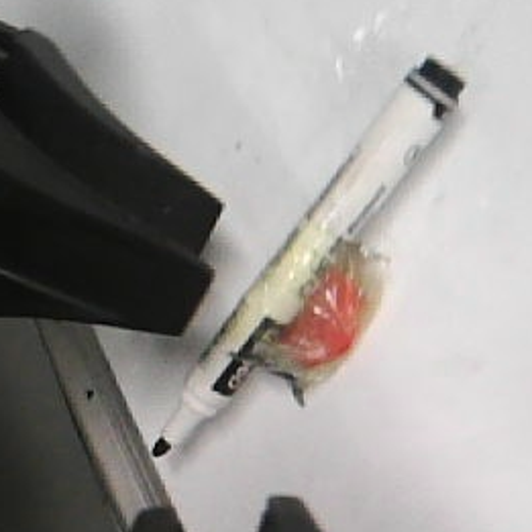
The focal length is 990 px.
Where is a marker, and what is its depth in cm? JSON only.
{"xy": [408, 123], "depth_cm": 26.9}
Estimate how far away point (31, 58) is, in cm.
25.8
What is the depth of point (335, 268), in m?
0.28
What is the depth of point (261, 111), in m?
0.33
